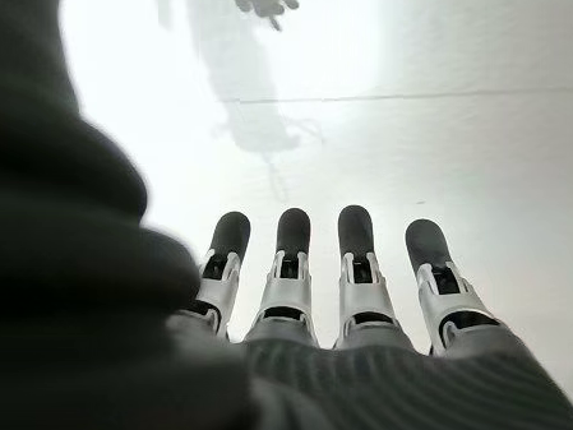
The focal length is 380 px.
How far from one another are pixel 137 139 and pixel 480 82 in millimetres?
535

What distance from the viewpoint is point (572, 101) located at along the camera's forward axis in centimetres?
59.3

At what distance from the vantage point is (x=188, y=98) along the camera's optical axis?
572 mm

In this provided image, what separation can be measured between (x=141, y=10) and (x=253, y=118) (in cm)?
20.3

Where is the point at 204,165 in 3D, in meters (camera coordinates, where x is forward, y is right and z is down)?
(0.618, -0.132, -0.080)

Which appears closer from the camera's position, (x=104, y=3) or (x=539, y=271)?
(x=104, y=3)

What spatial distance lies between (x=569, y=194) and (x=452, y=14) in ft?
1.28

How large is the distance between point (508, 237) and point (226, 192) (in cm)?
53.6

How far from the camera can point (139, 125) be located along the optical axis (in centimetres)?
58.3

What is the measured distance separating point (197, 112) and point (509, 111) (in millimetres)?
491

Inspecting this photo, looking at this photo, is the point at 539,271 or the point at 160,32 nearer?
the point at 160,32

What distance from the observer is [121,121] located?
58.0cm

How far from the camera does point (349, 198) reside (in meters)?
0.66

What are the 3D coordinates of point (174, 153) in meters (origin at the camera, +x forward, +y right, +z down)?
(0.607, -0.178, -0.097)

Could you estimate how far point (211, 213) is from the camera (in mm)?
657

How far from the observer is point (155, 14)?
0.52 m

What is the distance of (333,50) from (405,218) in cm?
31.5

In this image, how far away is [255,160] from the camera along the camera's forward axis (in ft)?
2.04

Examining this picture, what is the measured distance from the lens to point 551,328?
0.81m

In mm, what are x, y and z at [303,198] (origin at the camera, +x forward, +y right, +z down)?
(657, 30, -28)
